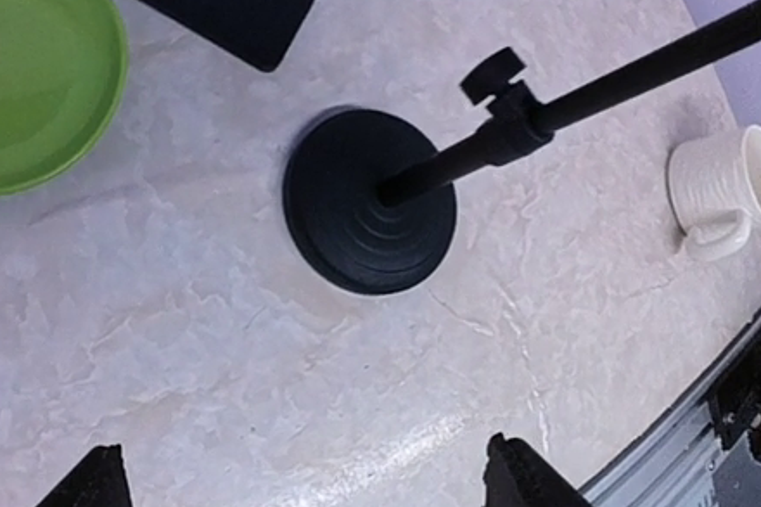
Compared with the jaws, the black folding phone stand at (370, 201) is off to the right.
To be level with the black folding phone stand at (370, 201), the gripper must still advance 24.5 cm.
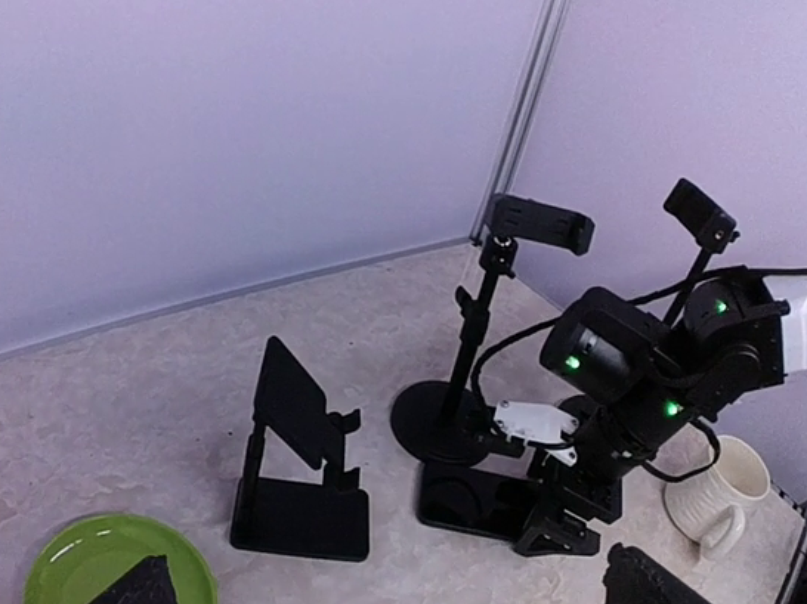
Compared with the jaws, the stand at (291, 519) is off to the left.
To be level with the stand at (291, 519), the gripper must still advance 23.8 cm.
